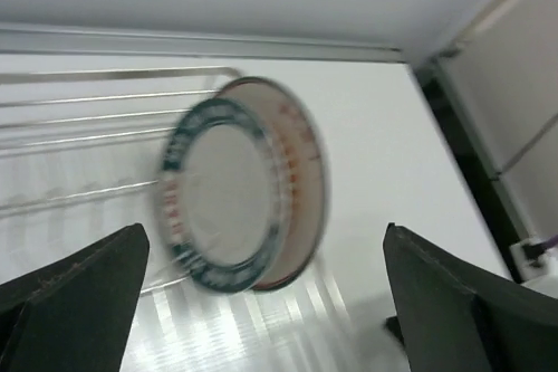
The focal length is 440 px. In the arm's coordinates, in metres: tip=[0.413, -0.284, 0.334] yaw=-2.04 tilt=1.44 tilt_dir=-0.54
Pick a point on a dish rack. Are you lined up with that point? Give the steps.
Dish rack: pixel (27, 181)
Spot straight below the gripper: (113, 370)
Error right in the image ≈ -0.114 m
Error up in the image ≈ 0.167 m
Image right, in the arm's axes = (cos(yaw), sin(yaw)) = (cos(-2.04), sin(-2.04)) = (-0.452, -0.892)
Image up, in the arm's axes = (-sin(yaw), cos(yaw)) = (0.892, -0.452)
Move = error right × image right + error up × image up = -0.114 × (-0.452, -0.892) + 0.167 × (0.892, -0.452) = (0.200, 0.026) m
Target = tip + move = (0.413, -0.284) + (0.200, 0.026) = (0.613, -0.258) m
Distance to move = √(0.200² + 0.026²) = 0.202 m
Lined up (within 0.02 m)? 0.202 ≥ 0.02, so no
